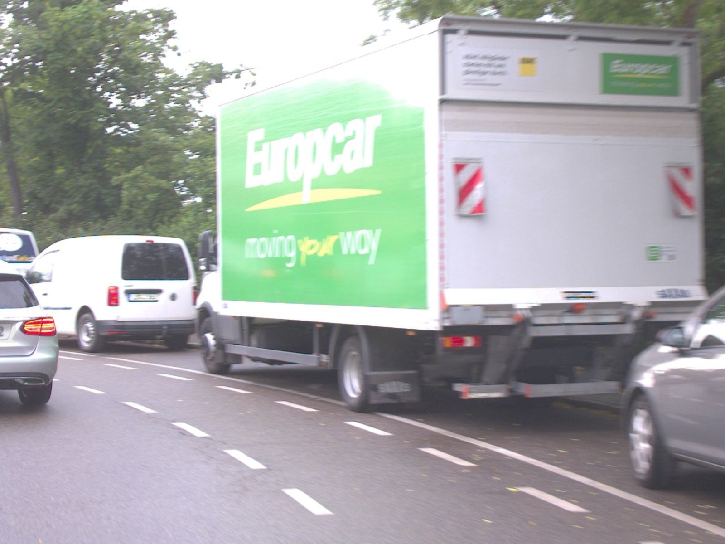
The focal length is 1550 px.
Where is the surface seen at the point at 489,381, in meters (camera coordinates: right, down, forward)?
(1.09, 0.93, 13.37)

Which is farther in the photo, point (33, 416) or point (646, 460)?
point (33, 416)

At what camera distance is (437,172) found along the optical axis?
12.8 m

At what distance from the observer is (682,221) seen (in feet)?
43.9

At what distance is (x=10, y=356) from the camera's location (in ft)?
45.6

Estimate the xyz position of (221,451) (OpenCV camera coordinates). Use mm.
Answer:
(-1113, 1404, 12218)

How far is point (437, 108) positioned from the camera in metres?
12.8

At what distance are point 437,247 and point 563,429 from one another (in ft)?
6.79

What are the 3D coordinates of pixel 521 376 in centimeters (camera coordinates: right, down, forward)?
(134, 87, 1315)

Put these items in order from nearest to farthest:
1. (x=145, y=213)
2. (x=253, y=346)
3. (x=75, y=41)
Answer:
1. (x=253, y=346)
2. (x=75, y=41)
3. (x=145, y=213)

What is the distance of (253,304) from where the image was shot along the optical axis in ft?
57.5

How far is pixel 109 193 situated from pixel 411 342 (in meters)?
19.2

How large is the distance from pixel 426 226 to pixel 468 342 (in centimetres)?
105

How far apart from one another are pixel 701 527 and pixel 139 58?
2387cm

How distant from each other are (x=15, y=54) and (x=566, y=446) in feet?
64.4

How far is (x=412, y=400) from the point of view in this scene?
1458cm

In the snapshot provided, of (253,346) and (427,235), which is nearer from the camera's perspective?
(427,235)

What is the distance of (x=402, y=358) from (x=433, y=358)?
13.0 inches

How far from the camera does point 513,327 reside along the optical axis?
12.8m

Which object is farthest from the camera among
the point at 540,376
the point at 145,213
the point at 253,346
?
the point at 145,213

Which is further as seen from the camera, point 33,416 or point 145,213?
point 145,213

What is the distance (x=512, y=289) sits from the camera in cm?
1277

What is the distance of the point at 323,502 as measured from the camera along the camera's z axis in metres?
9.76
